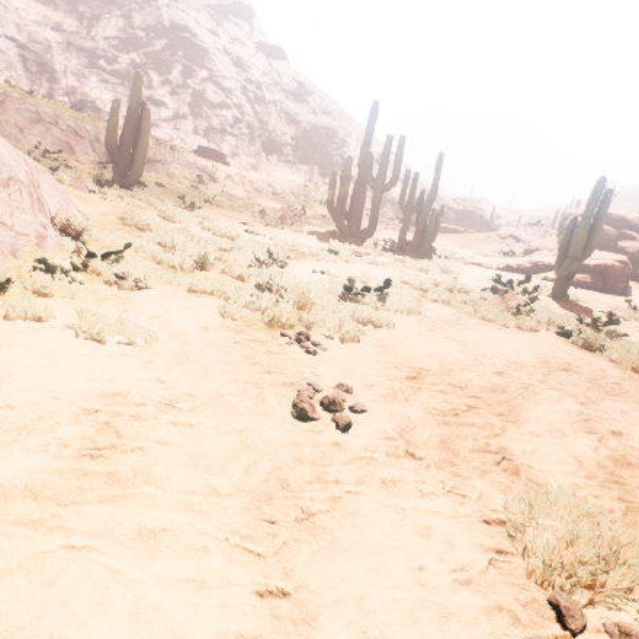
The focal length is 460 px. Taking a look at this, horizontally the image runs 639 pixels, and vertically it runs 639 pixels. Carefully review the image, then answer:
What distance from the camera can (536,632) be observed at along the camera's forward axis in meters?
1.98

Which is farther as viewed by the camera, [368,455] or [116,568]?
[368,455]

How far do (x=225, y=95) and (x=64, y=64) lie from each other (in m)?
14.5

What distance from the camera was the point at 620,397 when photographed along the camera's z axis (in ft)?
18.0

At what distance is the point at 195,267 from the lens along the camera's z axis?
312 inches

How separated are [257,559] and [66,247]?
19.2 feet

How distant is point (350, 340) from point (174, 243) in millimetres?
4903

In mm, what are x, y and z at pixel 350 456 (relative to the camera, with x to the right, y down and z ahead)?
(212, 901, 3082)

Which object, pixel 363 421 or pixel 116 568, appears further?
pixel 363 421

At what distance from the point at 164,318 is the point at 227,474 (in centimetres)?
281

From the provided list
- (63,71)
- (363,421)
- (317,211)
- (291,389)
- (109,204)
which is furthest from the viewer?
(63,71)

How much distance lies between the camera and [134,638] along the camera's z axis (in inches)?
64.3

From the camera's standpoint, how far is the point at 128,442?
2751mm

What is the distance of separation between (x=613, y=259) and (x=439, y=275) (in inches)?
430

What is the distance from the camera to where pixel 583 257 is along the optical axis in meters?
12.9

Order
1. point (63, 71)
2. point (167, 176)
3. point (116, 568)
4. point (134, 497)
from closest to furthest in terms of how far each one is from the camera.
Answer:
1. point (116, 568)
2. point (134, 497)
3. point (167, 176)
4. point (63, 71)

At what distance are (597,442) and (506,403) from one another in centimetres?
83

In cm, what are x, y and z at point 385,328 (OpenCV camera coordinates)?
(94, 13, 647)

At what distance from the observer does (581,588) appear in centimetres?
230

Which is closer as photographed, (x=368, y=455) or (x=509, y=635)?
(x=509, y=635)

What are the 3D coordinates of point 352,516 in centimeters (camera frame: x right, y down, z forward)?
(18, 105, 252)

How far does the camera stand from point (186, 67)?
47942mm

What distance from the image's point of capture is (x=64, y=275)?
544 cm
